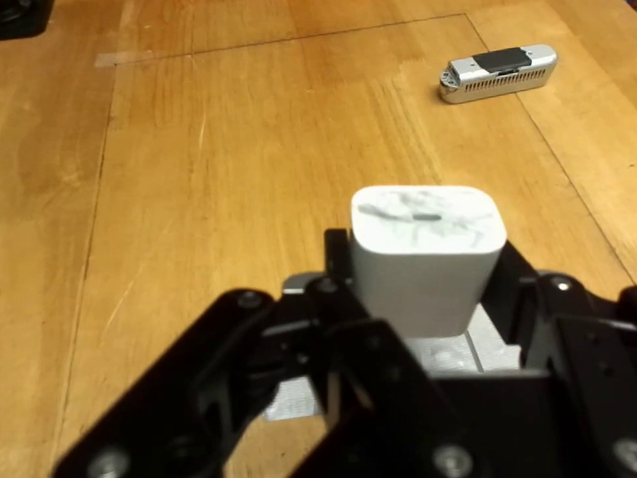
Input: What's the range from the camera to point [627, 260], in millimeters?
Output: That's 276 mm.
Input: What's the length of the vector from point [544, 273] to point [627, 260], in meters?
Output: It comes to 0.180 m.
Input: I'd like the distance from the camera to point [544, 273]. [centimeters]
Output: That's 13.6 cm.
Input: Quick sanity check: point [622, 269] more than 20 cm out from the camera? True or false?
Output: True
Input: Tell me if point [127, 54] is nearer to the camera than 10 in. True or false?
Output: False
